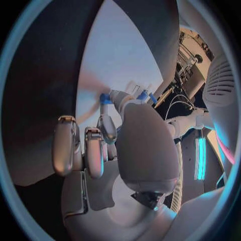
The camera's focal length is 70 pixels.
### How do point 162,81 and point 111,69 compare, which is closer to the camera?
point 111,69

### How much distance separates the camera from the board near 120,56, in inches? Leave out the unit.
3.1

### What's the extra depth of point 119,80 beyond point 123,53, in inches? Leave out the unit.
1.4

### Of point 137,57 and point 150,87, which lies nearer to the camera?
point 137,57

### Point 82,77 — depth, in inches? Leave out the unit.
2.7

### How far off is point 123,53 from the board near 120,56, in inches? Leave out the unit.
0.2

